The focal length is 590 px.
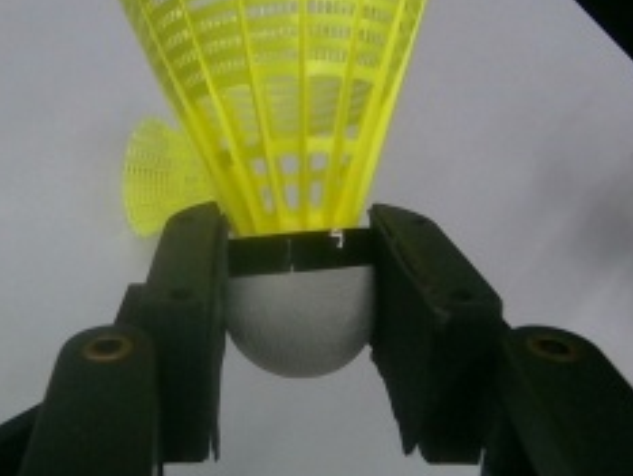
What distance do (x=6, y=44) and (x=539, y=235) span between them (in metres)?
0.381

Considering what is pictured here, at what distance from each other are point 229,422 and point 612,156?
1.227 feet

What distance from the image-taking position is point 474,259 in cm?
41.7

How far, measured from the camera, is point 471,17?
0.493 meters

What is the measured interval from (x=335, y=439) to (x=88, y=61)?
27.0cm

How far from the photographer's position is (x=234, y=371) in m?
0.327

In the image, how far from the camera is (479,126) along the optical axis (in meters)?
0.458

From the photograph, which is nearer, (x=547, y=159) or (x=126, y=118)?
(x=126, y=118)

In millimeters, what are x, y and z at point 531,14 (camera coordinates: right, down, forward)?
(180, -190, 520)

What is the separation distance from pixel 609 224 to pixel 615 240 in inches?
0.51

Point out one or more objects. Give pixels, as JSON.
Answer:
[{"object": "yellow shuttlecock", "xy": [302, 69]}]

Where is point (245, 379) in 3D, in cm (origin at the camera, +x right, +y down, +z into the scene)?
(-4.0, 7.9, 32.9)

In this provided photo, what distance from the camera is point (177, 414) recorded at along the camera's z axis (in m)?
0.075

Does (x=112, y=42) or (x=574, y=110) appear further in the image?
(x=574, y=110)

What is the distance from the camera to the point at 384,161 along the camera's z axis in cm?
41.3

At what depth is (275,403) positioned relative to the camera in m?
0.331

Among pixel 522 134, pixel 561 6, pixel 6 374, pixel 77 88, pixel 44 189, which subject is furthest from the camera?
pixel 561 6

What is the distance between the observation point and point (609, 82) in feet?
1.732
